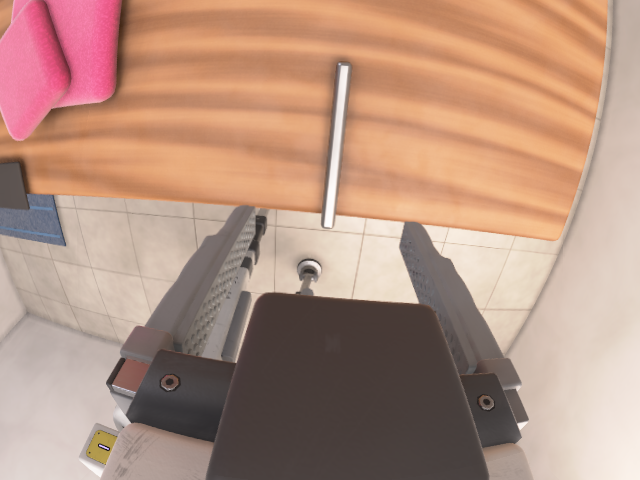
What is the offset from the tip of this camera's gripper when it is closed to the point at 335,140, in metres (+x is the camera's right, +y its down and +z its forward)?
(0.009, -0.080, 0.093)

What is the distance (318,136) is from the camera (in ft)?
0.89

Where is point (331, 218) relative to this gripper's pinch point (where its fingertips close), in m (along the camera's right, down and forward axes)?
(0.006, -0.014, 0.129)

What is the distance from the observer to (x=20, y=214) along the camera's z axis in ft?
3.64

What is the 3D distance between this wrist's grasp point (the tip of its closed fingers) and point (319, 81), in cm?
15.3

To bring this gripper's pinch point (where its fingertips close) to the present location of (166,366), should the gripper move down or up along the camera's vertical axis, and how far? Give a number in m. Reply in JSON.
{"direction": "down", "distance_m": 0.034}

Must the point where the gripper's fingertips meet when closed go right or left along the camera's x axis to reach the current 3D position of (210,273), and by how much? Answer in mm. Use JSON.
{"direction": "left", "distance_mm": 44}

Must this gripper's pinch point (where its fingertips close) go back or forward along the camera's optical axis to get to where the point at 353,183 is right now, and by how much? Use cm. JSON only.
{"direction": "forward", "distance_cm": 12.2}

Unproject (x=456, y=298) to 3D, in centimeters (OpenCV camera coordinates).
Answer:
(5.0, 2.1, 10.4)

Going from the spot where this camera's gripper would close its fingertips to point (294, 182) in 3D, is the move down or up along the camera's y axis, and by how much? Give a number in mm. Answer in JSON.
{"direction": "up", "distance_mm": 48}

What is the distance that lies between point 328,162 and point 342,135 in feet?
0.09

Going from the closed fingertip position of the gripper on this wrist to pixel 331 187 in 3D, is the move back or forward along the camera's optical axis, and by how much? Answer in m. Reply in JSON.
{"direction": "forward", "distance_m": 0.114}

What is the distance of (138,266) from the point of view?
123.1 centimetres

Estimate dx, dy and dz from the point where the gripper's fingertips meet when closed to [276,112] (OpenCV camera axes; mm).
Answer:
(-44, -107, 92)

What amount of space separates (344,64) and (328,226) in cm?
15.2

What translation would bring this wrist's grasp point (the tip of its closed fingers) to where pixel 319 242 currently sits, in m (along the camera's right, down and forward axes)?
(-0.007, 0.016, 0.973)

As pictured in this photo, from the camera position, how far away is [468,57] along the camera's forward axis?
226 mm

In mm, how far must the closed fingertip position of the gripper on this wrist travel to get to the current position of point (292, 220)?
942

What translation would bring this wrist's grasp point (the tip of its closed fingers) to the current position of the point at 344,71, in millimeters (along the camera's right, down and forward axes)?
(15, -134, 64)
